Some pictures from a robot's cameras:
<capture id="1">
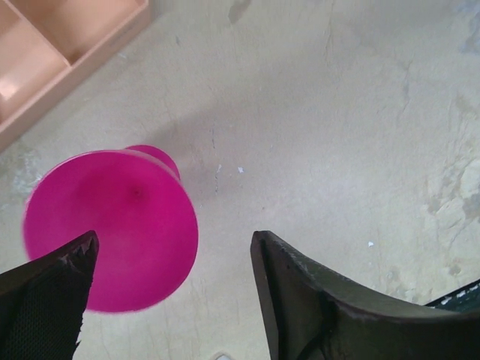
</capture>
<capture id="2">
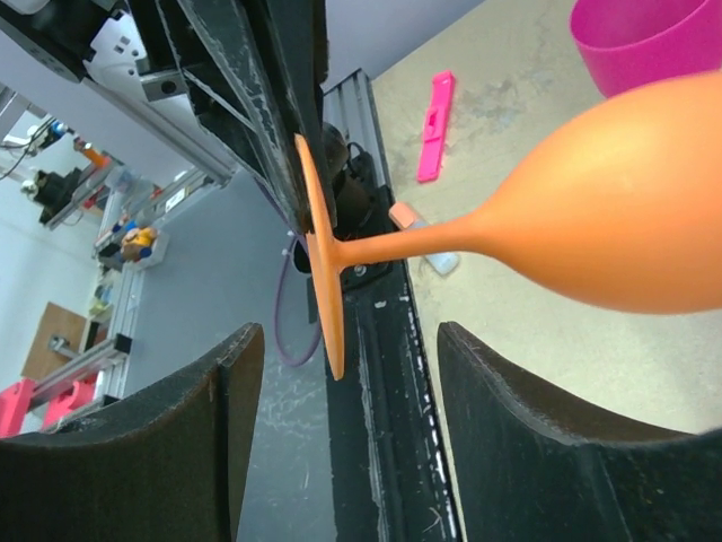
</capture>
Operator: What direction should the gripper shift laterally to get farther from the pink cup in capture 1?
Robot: Right.
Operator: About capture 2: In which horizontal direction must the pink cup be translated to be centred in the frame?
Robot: Left.
